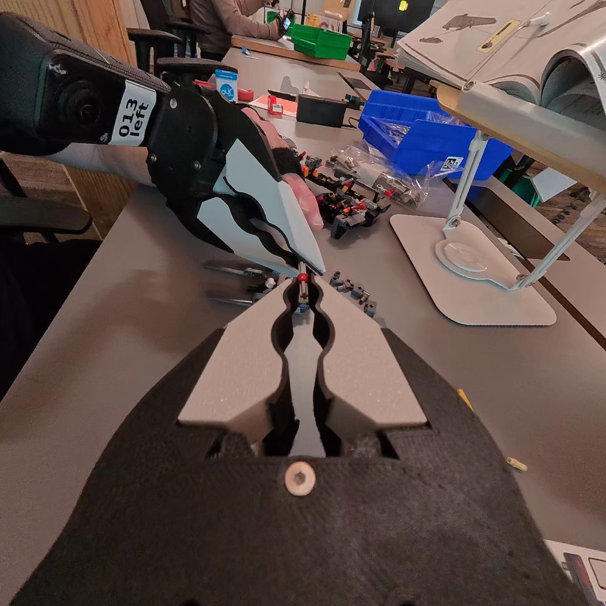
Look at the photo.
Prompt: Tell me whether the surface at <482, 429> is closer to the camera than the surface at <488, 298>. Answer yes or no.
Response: yes

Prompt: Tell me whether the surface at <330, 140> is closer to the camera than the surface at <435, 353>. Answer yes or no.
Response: no

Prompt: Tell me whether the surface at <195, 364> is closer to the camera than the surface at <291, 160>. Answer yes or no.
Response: yes

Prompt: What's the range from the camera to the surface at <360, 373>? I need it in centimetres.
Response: around 7.7 cm

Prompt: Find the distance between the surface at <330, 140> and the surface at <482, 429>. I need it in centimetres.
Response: around 71.4 cm

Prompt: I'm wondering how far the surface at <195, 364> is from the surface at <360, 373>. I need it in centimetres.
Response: around 5.1 cm

